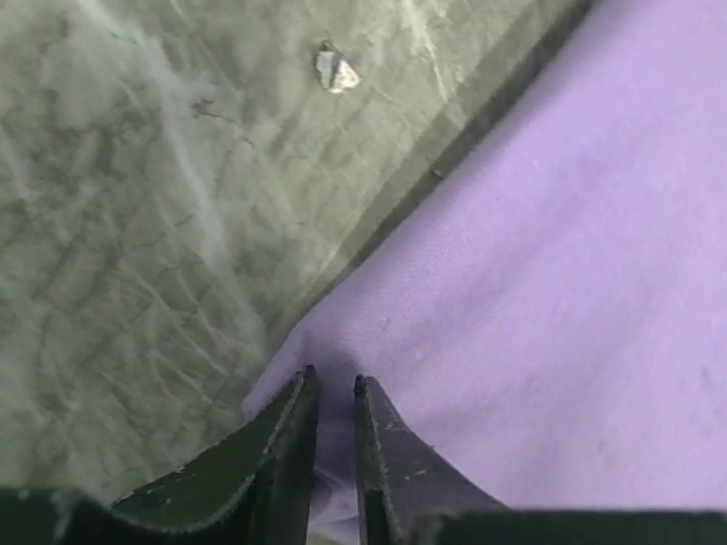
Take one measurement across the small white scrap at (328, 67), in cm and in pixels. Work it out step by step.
Real size ≈ 1.1 cm
Endpoints: (316, 51), (346, 89)
Size in pixels = √((346 - 316)² + (89 - 51)²) = 48 px
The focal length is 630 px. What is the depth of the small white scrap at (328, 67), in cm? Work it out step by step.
Depth = focal length × real size / size in pixels = 630 × 1.1 / 48 = 14.4 cm
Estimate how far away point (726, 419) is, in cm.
21.5
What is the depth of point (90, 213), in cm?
13.0
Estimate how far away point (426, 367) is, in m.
0.162
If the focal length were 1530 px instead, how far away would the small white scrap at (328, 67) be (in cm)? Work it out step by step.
Depth = focal length × real size / size in pixels = 1530 × 1.1 / 48 = 35.1 cm
